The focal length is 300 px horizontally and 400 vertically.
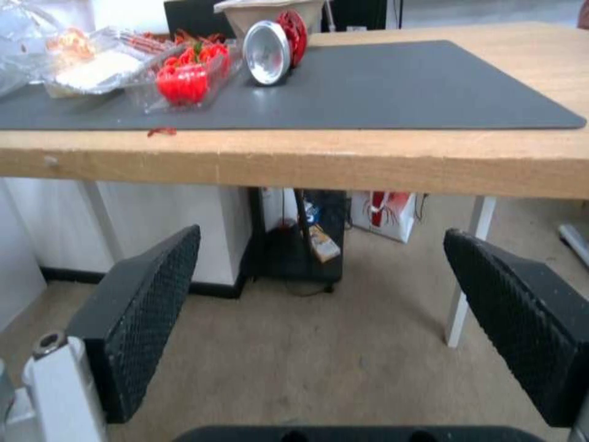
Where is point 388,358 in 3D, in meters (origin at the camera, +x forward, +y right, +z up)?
(0.948, 0.302, -0.325)

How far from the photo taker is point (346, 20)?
96.48 inches

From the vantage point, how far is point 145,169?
0.228m

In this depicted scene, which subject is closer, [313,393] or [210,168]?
[210,168]

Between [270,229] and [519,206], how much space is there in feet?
4.255

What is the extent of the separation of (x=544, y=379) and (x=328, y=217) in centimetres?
130.8

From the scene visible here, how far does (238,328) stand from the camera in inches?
42.13

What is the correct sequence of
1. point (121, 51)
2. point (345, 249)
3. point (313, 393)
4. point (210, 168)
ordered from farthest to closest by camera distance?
point (345, 249) > point (313, 393) > point (121, 51) > point (210, 168)

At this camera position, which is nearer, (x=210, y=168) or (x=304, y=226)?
(x=210, y=168)

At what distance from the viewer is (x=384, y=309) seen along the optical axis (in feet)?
3.569

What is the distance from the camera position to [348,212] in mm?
1479

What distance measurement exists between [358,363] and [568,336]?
3.076 ft

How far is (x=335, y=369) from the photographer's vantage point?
36.63 inches

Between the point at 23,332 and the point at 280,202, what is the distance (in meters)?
1.042

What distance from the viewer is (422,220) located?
4.834 feet

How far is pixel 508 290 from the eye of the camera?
85mm

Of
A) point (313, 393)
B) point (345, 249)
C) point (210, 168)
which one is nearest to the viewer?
point (210, 168)

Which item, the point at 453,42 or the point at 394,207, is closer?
the point at 453,42

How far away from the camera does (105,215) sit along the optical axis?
3.394ft

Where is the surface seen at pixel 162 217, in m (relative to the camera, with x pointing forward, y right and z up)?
(1.078, -0.474, 0.015)

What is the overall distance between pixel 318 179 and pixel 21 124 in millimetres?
318

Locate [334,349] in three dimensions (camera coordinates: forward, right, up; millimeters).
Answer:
(981, 132, -312)

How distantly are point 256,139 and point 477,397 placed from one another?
0.924 metres
